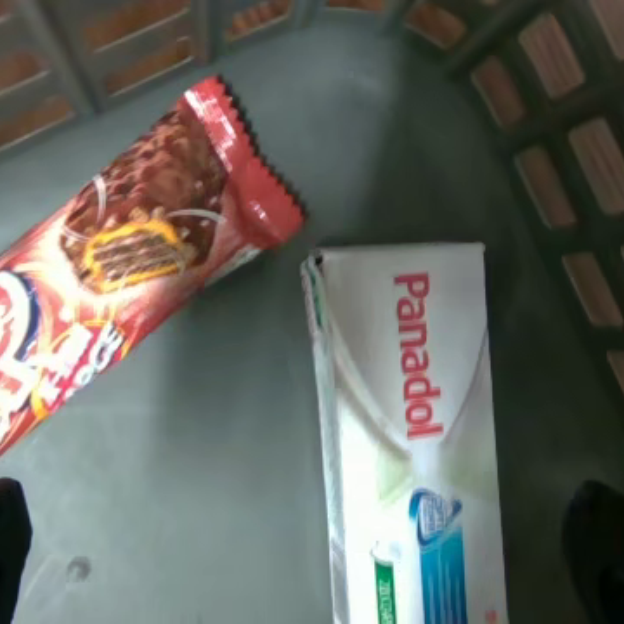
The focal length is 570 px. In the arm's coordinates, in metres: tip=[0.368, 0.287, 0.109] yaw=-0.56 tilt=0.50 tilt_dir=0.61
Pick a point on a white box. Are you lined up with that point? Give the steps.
White box: at (397, 311)
Where the gripper would land: (234, 419)
Offset right in the picture ~ 0.044 m
Offset up in the picture ~ 0.035 m
Picture right, in the arm's axes = (cos(yaw), sin(yaw)) = (cos(-0.56), sin(-0.56)) = (0.847, -0.531)
Picture up, in the arm's axes = (-sin(yaw), cos(yaw)) = (0.531, 0.847)
Move = offset right * picture right + offset up * picture up = 0.044 * (0.847, -0.531) + 0.035 * (0.531, 0.847) = (0.056, 0.006) m
New position = tip + move = (0.368, 0.287) + (0.056, 0.006) = (0.424, 0.293) m
Distance to move = sqrt(0.056**2 + 0.006**2) = 0.056 m
Lined up (within 0.02 m)? 0.056 >= 0.02, so no
